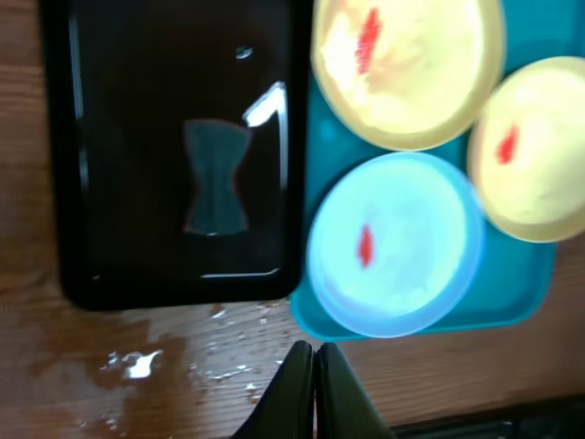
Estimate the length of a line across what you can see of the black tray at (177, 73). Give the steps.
Physical size ≈ 18.9 cm
Edges: (51, 154), (304, 154)
Size in pixels = 304 - 51 = 253 px
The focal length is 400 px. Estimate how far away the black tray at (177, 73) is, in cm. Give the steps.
Depth = focal length * physical size / size in pixels = 400 * 18.9 / 253 = 29.9 cm
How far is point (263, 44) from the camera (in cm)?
33.1
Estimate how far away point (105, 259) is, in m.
0.33
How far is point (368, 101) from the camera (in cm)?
36.4
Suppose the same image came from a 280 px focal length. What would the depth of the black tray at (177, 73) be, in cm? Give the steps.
Depth = focal length * physical size / size in pixels = 280 * 18.9 / 253 = 20.9 cm
